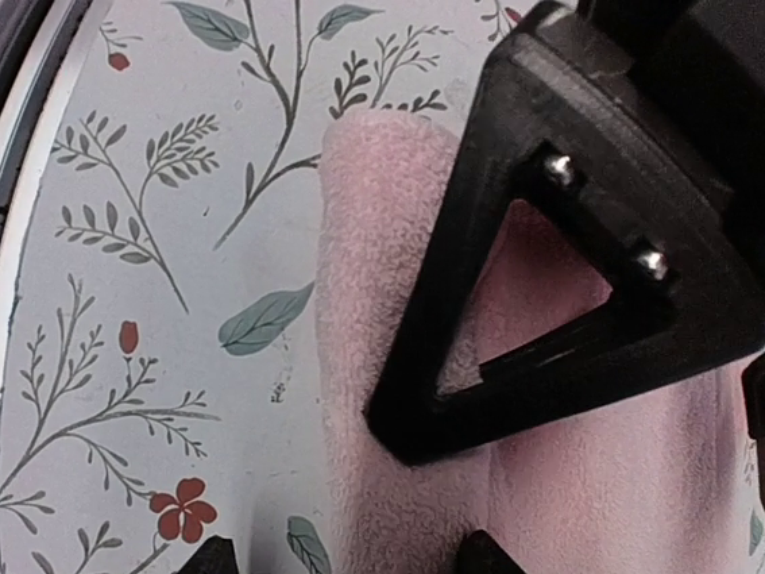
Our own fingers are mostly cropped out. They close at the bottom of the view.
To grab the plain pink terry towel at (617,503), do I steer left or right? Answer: right
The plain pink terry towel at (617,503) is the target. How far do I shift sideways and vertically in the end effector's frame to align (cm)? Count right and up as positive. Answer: [9.5, -2.6]
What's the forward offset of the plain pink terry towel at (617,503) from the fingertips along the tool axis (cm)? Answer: 3.0
